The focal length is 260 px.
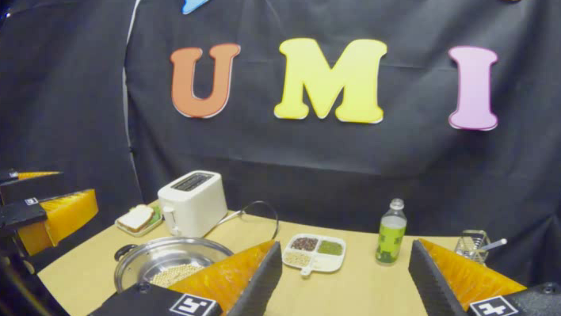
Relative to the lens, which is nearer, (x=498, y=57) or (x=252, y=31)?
(x=498, y=57)

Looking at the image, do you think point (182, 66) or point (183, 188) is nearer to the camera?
point (183, 188)

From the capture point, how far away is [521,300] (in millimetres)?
44

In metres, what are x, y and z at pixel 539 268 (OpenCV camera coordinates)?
(0.956, 0.541, 0.503)

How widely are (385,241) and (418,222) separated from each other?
1.073 feet

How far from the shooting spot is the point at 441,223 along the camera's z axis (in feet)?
2.412

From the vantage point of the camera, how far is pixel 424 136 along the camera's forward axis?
0.692 meters

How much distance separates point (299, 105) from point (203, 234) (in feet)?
1.810

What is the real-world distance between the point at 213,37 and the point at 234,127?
397mm

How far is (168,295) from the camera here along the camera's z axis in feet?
0.259

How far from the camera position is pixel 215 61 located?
0.853 m

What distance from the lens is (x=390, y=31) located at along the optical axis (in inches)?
25.81

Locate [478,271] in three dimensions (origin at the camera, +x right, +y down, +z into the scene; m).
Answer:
(0.086, 0.063, 0.079)

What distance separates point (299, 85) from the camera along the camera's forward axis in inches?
31.56

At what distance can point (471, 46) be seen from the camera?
0.558m

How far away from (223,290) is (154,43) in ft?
3.842

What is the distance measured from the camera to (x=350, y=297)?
1.548ft

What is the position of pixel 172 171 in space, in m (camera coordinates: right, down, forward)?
(-0.470, 0.067, 1.024)

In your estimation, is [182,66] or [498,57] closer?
[498,57]

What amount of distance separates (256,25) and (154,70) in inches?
19.20

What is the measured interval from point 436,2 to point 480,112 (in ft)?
1.459
